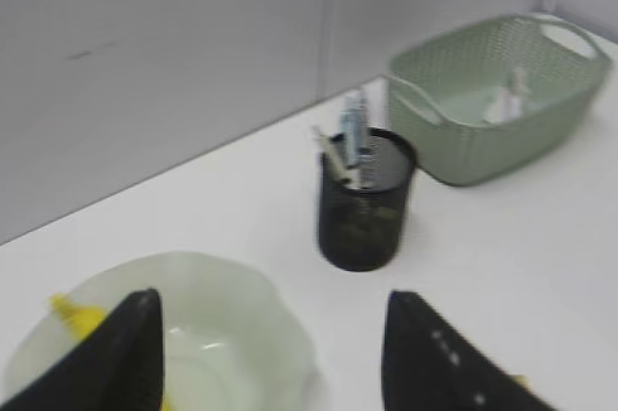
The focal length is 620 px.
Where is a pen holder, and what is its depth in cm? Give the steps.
Location: (361, 222)
Opposite edges: (320, 198), (407, 202)
Span in pixels = √((407 − 320)² + (202 − 198)²) = 87 px
Actual span ≈ 7.0 cm
Distance = focal length × actual span / span in pixels = 620 × 7.0 / 87 = 49.9 cm
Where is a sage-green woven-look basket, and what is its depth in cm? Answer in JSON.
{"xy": [444, 83], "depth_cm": 71.2}
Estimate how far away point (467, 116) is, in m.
0.696
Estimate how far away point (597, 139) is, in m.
0.658
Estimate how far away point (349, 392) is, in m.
0.460
